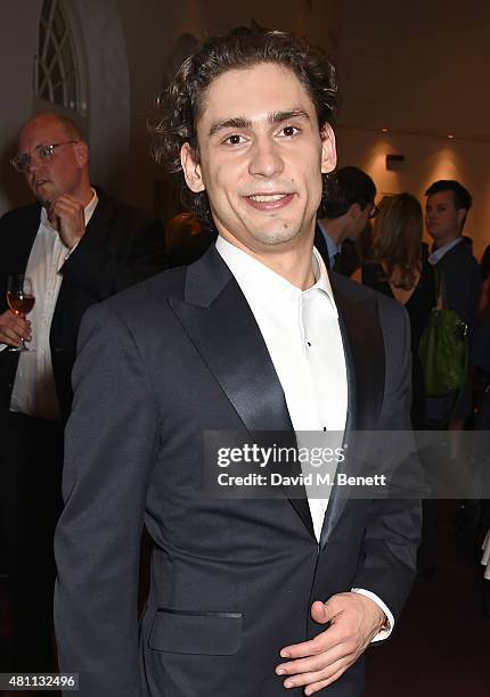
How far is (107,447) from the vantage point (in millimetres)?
1321

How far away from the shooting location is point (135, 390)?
1320 mm

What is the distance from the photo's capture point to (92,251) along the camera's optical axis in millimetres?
2877

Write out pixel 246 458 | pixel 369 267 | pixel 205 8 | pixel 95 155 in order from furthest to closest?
pixel 205 8
pixel 95 155
pixel 369 267
pixel 246 458

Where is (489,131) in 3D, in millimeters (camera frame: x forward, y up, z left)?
(13875, 3312, -3729)

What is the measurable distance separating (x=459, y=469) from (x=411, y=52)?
9460 mm

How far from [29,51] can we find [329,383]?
3773 millimetres

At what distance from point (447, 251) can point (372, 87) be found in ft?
28.8

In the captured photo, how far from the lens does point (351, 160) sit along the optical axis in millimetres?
13367

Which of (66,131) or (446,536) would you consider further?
(446,536)

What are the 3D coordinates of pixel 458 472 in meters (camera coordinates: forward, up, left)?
(5.79, -0.79, -1.36)

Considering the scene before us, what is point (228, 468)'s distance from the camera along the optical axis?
1347mm

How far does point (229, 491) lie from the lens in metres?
1.35

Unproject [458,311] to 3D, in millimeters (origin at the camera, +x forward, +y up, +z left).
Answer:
(5184, 211, -1218)

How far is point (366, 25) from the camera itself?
44.3ft

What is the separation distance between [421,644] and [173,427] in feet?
9.00

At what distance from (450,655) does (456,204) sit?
9.36ft

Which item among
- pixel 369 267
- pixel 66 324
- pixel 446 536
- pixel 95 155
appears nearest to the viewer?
pixel 66 324

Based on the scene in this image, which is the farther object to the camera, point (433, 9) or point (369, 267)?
point (433, 9)

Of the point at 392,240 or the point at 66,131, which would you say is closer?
the point at 66,131

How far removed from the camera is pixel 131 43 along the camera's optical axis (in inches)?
258

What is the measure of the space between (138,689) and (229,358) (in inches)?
20.4

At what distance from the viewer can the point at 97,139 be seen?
6.54 meters
